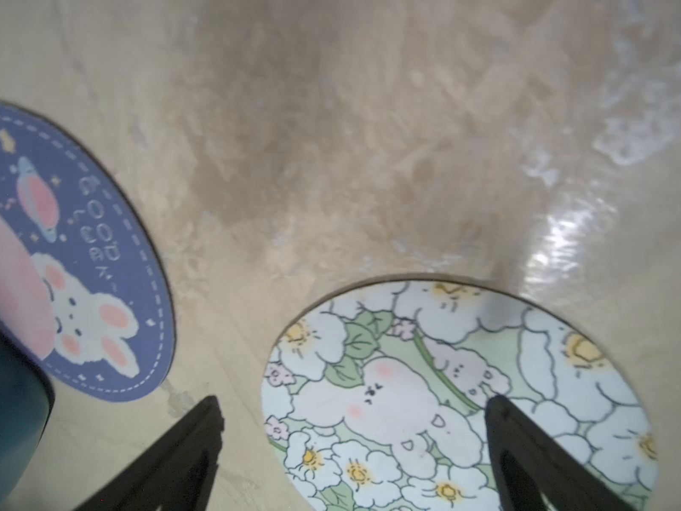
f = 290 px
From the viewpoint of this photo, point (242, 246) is 13.9 cm away.
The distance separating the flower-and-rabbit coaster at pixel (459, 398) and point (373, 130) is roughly 11.6 cm.
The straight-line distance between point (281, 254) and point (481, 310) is 8.9 cm.
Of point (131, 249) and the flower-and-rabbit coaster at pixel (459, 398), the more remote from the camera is point (131, 249).
